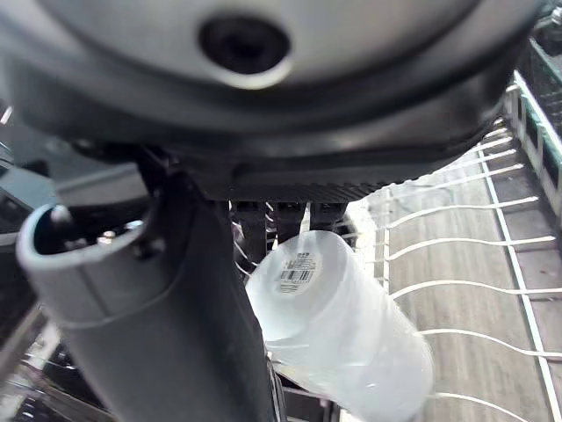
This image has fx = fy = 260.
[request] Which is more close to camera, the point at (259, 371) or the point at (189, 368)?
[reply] the point at (189, 368)
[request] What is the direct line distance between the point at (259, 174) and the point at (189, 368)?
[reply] 0.050 metres
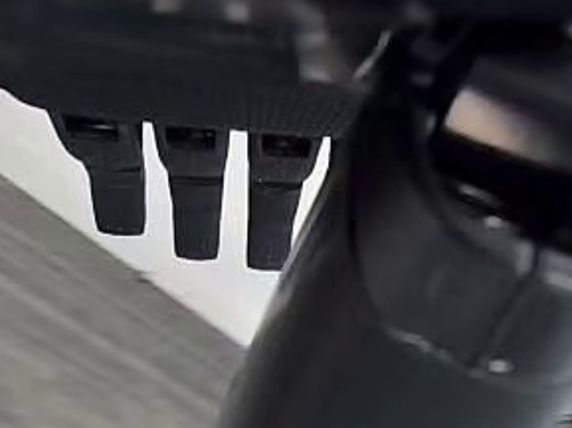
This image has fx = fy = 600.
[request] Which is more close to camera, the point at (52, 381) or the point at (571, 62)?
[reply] the point at (571, 62)
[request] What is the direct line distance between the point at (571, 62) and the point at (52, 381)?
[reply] 0.708 metres
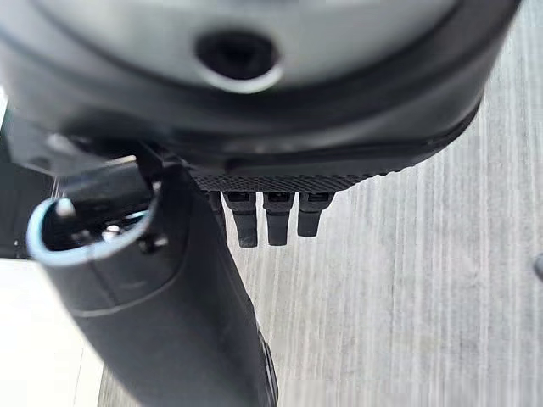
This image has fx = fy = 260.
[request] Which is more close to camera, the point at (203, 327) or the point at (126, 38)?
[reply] the point at (126, 38)
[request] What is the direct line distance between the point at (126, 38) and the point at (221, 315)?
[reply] 0.062 metres
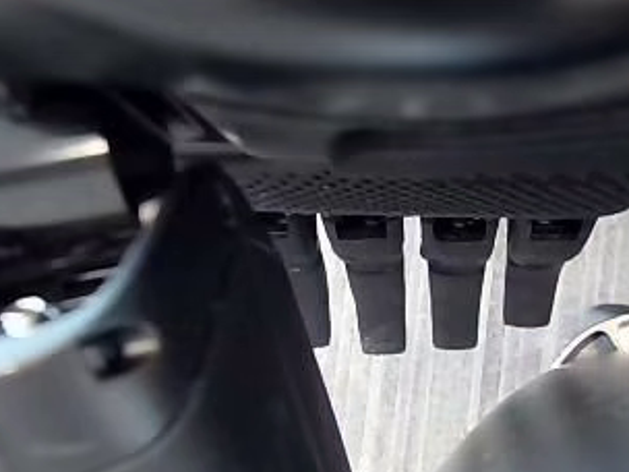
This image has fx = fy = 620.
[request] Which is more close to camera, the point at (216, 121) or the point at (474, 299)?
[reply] the point at (216, 121)
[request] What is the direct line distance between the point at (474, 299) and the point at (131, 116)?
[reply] 0.116 metres
